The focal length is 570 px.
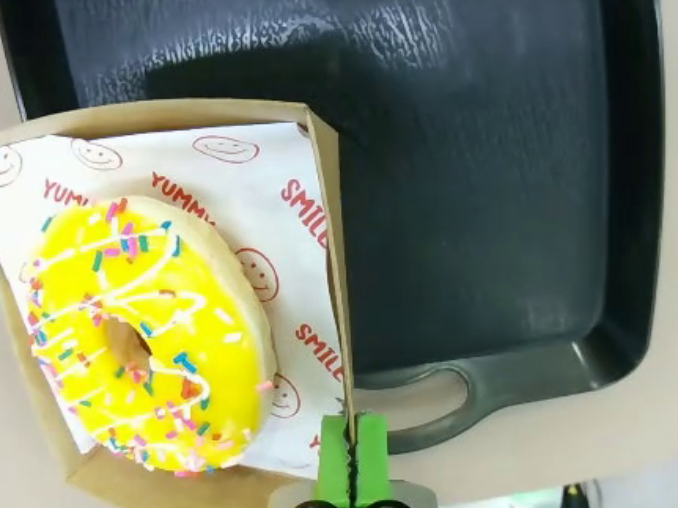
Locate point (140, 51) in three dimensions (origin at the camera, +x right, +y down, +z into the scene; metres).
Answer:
(-0.090, -0.094, 0.240)

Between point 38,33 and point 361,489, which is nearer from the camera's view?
point 361,489

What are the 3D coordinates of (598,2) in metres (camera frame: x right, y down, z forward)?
(0.120, -0.119, 0.230)

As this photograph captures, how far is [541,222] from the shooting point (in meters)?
0.28

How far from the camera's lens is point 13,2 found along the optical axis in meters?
0.21

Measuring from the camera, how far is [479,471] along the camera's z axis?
1.142 ft

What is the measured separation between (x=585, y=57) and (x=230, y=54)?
0.538ft

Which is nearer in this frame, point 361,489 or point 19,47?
point 361,489

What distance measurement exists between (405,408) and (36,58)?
0.26 m

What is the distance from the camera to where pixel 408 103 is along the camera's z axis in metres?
0.25

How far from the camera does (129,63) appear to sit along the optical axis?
0.24 metres

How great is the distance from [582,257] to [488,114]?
0.09 metres

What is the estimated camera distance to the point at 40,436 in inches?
13.47

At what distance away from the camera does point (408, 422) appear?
306 millimetres

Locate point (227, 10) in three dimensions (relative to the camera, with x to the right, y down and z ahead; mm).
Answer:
(-49, -108, 234)

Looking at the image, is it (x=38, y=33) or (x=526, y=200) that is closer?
(x=38, y=33)

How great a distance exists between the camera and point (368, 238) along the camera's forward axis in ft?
0.91

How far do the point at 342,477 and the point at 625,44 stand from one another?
0.23 metres

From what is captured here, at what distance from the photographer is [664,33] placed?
0.24m

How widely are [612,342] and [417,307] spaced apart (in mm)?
114

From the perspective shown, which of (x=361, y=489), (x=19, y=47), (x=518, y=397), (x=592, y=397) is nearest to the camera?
(x=361, y=489)

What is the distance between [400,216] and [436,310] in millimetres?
57

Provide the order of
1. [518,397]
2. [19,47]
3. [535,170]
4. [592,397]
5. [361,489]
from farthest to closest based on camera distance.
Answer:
1. [592,397]
2. [518,397]
3. [535,170]
4. [19,47]
5. [361,489]
